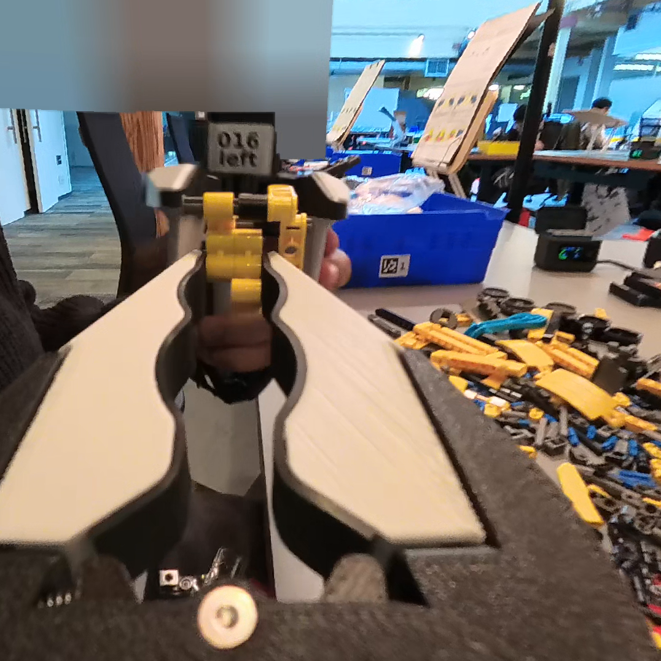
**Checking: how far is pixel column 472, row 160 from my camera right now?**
451.7cm

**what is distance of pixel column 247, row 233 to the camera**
13.4cm

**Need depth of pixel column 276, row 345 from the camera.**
10.9cm

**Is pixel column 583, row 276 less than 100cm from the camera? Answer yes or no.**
Yes

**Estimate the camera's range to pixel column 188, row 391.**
44.7cm

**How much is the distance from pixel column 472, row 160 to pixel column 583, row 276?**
405.3cm

